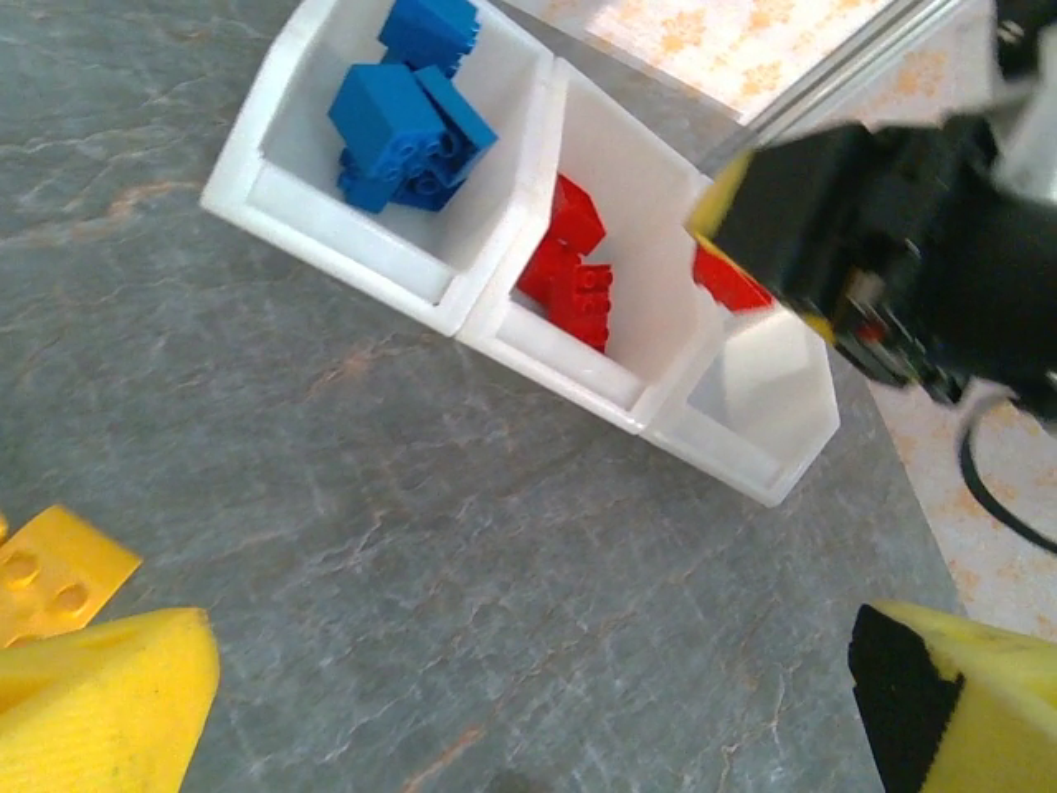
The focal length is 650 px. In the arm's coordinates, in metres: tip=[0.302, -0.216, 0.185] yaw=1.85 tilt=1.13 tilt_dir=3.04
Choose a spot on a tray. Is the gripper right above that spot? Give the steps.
Tray: at (554, 356)
Spot straight below the gripper: (207, 722)
Gap right in the image: about 0.115 m
Gap up in the image: about 0.170 m
Image right, in the arm's axes = (cos(yaw), sin(yaw)) = (cos(1.85), sin(1.85)) = (-0.276, 0.961)
Image up, in the arm's axes = (-sin(yaw), cos(yaw)) = (-0.961, -0.276)
Move = gap right * image right + gap up * image up = 0.115 * (-0.276, 0.961) + 0.170 * (-0.961, -0.276) = (-0.195, 0.064) m
New position = tip + move = (0.302, -0.216) + (-0.195, 0.064) = (0.107, -0.152) m
Length of the move = sqrt((-0.195)^2 + 0.064^2) = 0.205 m
Lined up (within 0.02 m)? 0.205 >= 0.02, so no
